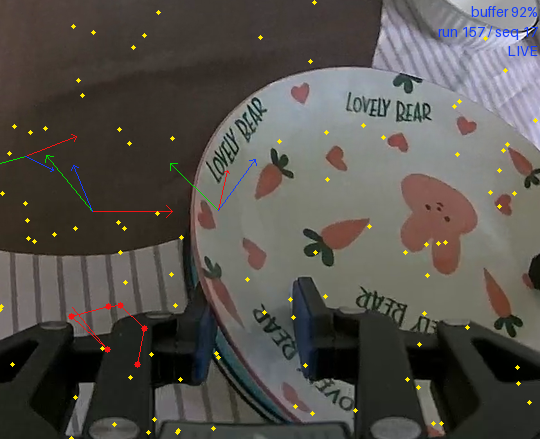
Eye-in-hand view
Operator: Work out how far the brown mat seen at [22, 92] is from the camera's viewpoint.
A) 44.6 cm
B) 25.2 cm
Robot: B) 25.2 cm
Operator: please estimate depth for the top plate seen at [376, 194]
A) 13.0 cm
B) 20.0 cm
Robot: B) 20.0 cm
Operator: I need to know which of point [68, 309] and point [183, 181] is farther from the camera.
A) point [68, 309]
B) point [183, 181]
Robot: B) point [183, 181]
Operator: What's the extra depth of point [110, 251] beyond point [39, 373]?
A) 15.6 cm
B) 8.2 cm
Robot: A) 15.6 cm
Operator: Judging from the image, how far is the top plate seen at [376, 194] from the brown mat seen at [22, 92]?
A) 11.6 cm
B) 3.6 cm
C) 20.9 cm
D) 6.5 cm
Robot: C) 20.9 cm
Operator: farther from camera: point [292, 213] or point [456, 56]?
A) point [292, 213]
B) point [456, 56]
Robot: B) point [456, 56]
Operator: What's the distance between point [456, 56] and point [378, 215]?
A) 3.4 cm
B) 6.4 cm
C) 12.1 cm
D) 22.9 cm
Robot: D) 22.9 cm
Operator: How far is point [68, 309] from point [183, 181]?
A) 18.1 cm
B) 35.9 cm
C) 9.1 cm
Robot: C) 9.1 cm
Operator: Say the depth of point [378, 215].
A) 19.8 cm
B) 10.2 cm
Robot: A) 19.8 cm
